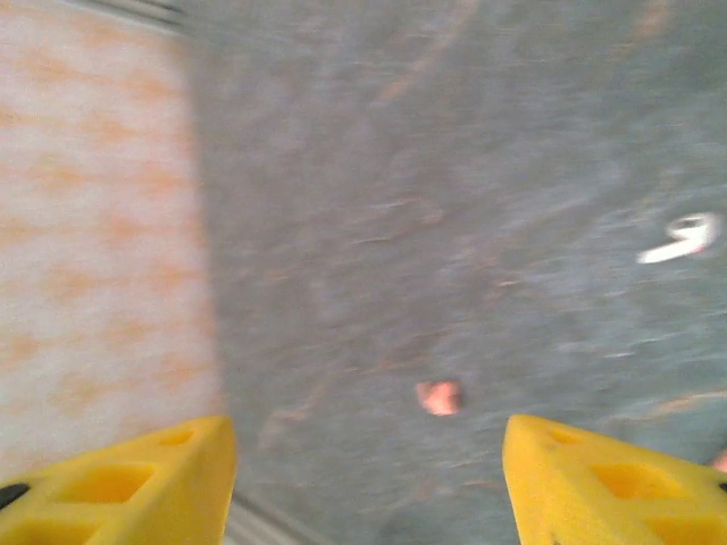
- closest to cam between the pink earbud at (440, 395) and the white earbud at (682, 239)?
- The white earbud
